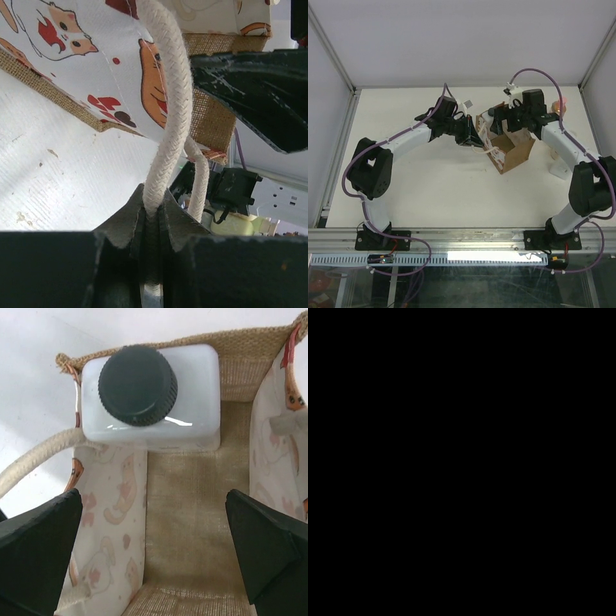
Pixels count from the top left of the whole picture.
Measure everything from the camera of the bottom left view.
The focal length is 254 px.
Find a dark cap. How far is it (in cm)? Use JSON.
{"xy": [145, 394], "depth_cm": 11.1}
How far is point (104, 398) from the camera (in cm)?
11.6
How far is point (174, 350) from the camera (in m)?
0.12
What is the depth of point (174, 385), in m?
0.12
